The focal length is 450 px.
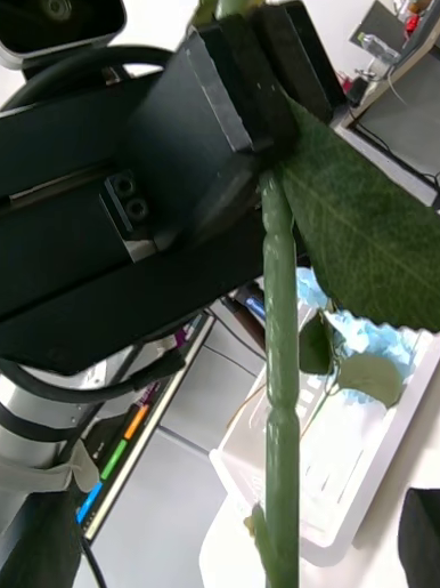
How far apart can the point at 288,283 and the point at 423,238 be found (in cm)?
2.2

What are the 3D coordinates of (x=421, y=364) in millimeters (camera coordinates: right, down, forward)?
(217, 76, 480)

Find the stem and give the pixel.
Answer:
(280, 418)

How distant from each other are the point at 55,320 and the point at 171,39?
8.189 ft

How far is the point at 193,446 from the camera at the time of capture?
2.24 metres

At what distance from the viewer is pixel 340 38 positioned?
2359mm

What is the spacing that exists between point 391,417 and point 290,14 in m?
0.47

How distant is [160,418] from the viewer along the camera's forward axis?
190.4 cm

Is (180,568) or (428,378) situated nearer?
(428,378)

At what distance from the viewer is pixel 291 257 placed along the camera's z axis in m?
0.07

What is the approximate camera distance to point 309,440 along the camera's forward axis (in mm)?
676

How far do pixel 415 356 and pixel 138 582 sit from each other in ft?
7.42

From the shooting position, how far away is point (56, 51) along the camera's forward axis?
0.453ft

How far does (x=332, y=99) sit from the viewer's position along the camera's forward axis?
3.03 inches

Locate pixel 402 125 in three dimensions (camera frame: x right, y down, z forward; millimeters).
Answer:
(1019, -941, 2440)

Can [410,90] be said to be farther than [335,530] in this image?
Yes

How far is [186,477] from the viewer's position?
2.25 metres
